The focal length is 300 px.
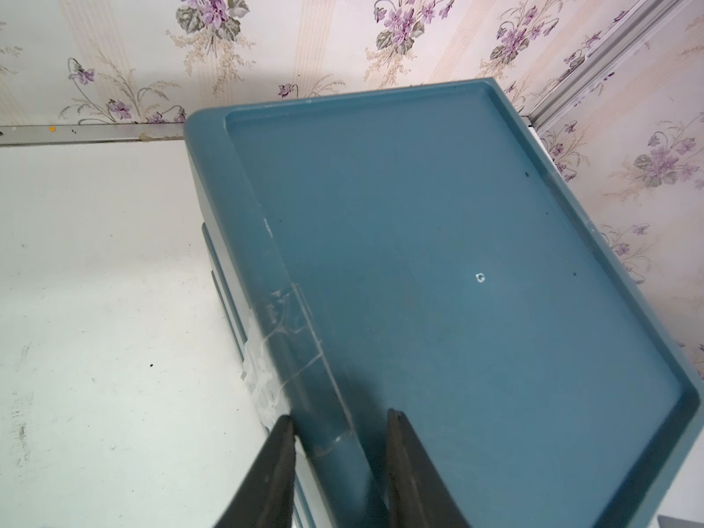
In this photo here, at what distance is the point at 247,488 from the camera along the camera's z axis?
0.065 meters

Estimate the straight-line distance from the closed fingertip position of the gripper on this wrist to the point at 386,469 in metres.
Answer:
0.018

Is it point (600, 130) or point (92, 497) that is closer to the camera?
point (92, 497)

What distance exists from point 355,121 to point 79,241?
0.301 m

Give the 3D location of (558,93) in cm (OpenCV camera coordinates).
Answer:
(43.8, -33.9, 63.3)

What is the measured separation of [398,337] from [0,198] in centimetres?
39.4

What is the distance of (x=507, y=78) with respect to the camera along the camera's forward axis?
55.6cm

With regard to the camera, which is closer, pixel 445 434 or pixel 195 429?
pixel 445 434

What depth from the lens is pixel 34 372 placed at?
0.240 metres

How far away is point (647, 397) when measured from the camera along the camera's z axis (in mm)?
151

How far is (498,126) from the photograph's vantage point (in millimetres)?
190

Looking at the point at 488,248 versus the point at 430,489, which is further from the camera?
the point at 488,248

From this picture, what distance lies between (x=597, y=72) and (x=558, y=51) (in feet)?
0.353

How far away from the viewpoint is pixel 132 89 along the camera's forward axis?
0.330 m

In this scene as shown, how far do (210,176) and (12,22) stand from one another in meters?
0.328

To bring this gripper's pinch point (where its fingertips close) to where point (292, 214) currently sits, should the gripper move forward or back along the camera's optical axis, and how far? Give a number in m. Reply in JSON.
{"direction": "forward", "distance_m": 0.027}

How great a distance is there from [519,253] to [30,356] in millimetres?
376

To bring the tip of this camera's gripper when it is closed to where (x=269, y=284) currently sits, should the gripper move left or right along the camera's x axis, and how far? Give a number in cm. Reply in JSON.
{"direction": "left", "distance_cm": 2.6}

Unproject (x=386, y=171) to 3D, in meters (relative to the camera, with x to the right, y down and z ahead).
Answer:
(0.017, -0.044, 0.149)

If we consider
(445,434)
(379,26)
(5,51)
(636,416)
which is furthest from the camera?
(379,26)

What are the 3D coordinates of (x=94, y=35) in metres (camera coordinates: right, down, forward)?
(-0.248, -0.206, 0.278)

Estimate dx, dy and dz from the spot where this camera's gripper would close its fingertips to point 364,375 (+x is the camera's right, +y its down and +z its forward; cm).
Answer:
(0.6, -1.2, 1.2)

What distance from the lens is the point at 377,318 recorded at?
117 mm

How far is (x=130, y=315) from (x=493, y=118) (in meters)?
0.340

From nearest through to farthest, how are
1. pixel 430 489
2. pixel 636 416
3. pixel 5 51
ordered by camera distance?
pixel 430 489 → pixel 636 416 → pixel 5 51

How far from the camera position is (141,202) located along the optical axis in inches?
12.41

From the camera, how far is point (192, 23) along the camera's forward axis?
0.985ft
